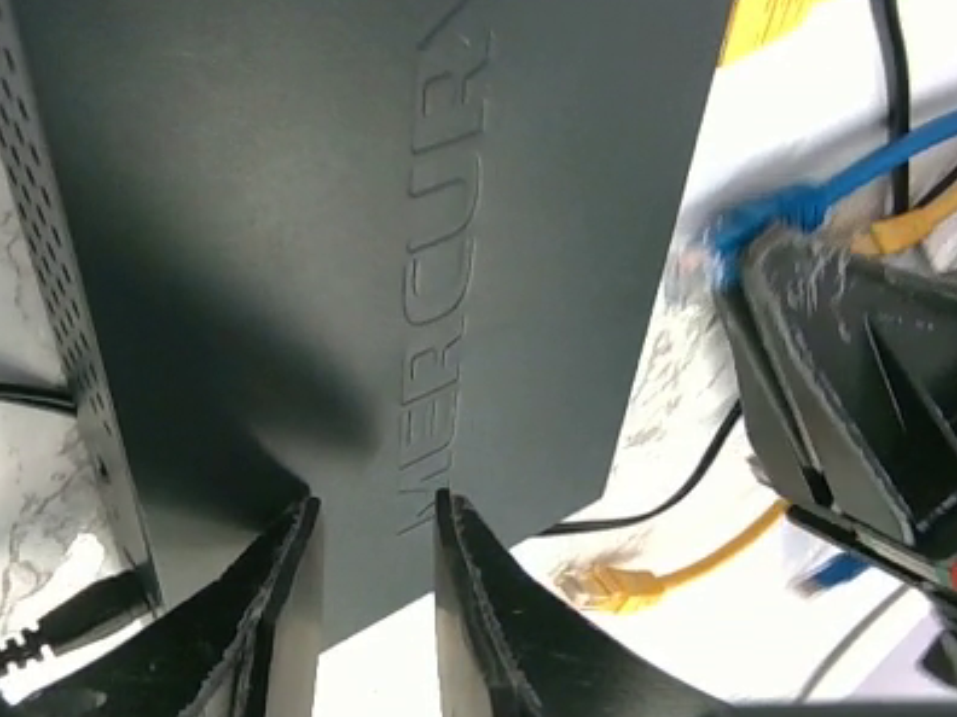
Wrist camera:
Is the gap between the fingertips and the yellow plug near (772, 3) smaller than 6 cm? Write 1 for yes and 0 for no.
0
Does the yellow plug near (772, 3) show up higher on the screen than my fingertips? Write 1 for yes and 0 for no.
1
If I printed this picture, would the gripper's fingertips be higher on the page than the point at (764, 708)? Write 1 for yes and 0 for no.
1
